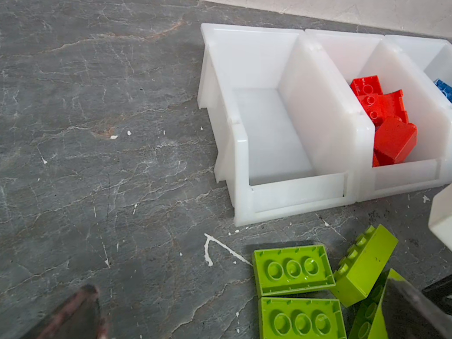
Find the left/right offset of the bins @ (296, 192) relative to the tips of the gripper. right: 45 mm
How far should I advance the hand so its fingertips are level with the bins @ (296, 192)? 140 mm
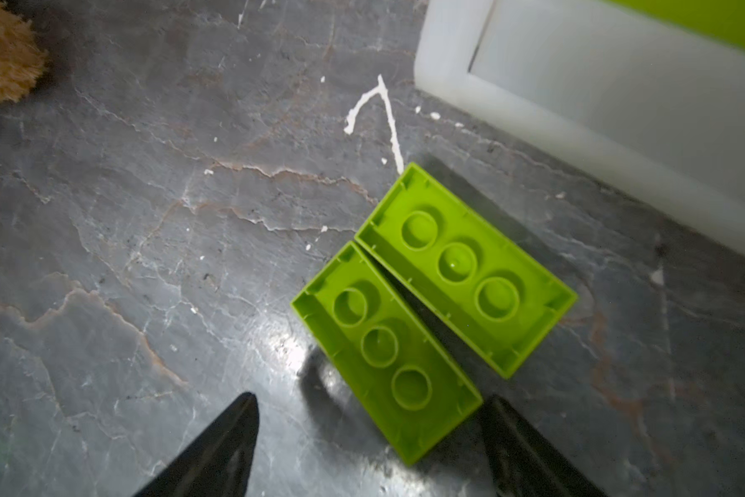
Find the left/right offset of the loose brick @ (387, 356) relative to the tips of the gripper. right: 6 mm
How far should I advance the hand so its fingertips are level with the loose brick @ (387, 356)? 8 mm
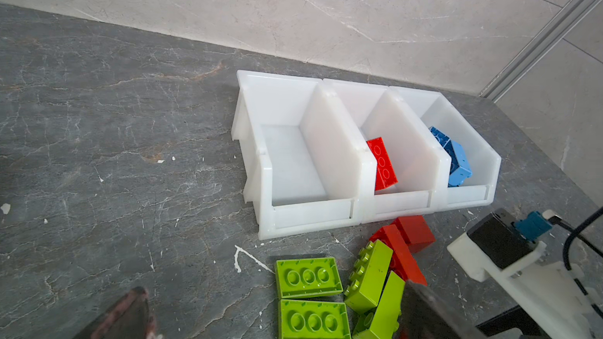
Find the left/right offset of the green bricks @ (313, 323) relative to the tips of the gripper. right: 32 mm
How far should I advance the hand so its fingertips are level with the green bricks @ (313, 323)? 84 mm
